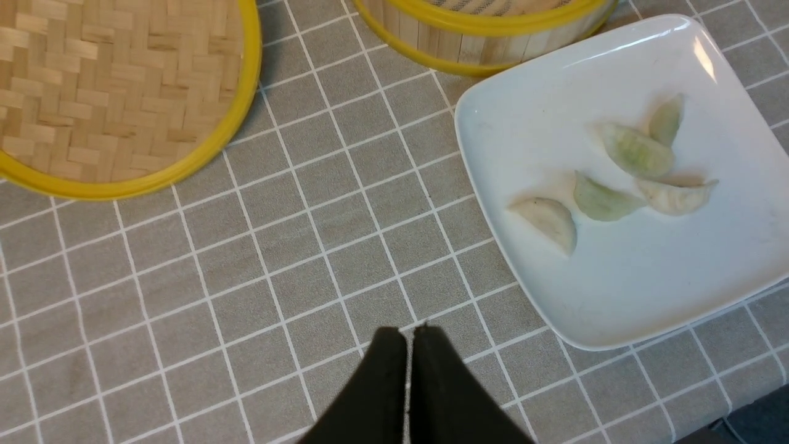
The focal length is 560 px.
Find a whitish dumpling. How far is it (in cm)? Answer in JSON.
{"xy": [543, 211], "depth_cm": 42.6}
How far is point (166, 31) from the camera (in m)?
0.47
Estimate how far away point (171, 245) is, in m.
0.44
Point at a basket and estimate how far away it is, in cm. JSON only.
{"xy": [470, 37], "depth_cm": 43.0}
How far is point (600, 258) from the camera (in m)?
0.42
